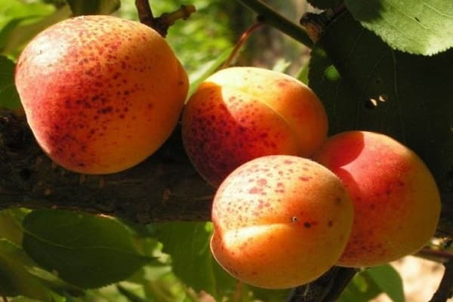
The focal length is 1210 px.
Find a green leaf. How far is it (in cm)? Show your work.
Pixel: (81, 248)
Edge pixels: (24, 229), (145, 263)
Size in pixels = √((145 − 24)² + (263 − 229)²) = 126 px
Real size ≈ 4.6 cm
Distance = focal length × real size / size in pixels = 1210 × 4.6 / 126 = 44.2 cm
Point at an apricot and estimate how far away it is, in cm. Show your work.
Pixel: (100, 93)
Edge pixels: (15, 79), (183, 105)
Size in pixels = √((183 − 15)² + (105 − 79)²) = 170 px
Real size ≈ 5.0 cm
Distance = focal length × real size / size in pixels = 1210 × 5.0 / 170 = 35.6 cm
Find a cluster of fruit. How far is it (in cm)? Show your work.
Pixel: (230, 149)
Edge pixels: (22, 55), (426, 239)
Size in pixels = √((426 − 22)² + (239 − 55)²) = 444 px
Real size ≈ 12.9 cm
Distance = focal length × real size / size in pixels = 1210 × 12.9 / 444 = 35.2 cm
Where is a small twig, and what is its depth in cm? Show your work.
Pixel: (240, 44)
Edge pixels: (223, 67), (258, 18)
Size in pixels = √((258 − 223)² + (67 − 18)²) = 60 px
Real size ≈ 2.3 cm
Distance = focal length × real size / size in pixels = 1210 × 2.3 / 60 = 46.4 cm
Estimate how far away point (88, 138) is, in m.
0.353
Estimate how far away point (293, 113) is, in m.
0.362
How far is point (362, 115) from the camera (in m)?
0.392
